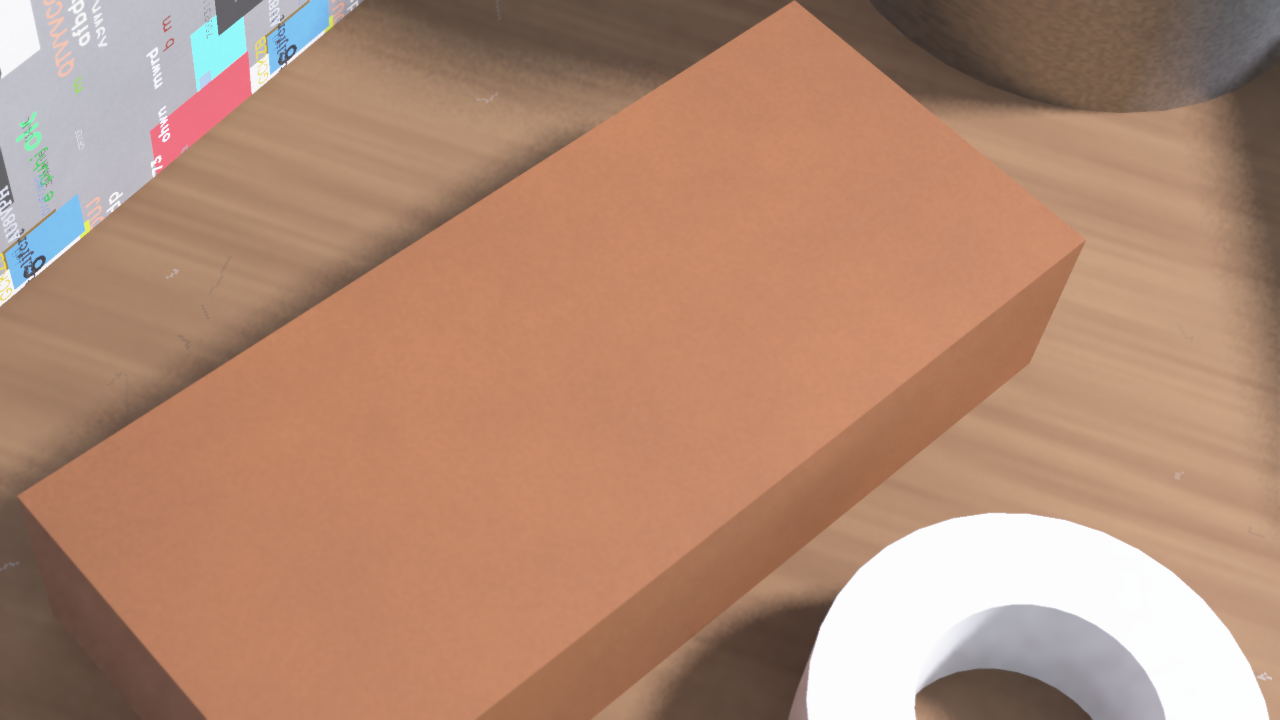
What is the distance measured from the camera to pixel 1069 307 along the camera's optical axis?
31.1cm

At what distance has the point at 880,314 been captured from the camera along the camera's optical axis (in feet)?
0.88

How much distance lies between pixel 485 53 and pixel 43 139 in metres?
0.08

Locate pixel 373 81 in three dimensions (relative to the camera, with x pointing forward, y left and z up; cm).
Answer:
(32.3, 4.3, 4.4)

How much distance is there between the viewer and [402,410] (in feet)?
0.83

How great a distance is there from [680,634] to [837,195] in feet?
0.21

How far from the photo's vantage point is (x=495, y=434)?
9.92 inches

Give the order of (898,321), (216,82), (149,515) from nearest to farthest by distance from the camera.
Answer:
1. (149,515)
2. (898,321)
3. (216,82)

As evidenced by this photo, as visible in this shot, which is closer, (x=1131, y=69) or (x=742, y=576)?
(x=742, y=576)

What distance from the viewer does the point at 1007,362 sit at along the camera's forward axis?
0.965 feet

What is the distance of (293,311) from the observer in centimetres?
29.6

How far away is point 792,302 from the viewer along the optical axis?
26.8 centimetres

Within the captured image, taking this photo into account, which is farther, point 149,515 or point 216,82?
point 216,82

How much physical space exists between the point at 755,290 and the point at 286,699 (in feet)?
0.27

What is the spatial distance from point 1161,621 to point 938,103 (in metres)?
0.11

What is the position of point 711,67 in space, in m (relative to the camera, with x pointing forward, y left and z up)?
(0.290, -0.010, 0.042)

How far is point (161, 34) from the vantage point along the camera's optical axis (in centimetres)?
28.7

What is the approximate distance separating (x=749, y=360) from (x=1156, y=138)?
0.349 feet

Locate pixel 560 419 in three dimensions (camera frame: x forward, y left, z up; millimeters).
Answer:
(254, 10, -7)

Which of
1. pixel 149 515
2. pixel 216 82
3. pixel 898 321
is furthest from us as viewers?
pixel 216 82

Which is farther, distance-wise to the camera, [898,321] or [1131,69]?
[1131,69]

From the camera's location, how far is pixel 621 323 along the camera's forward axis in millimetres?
263
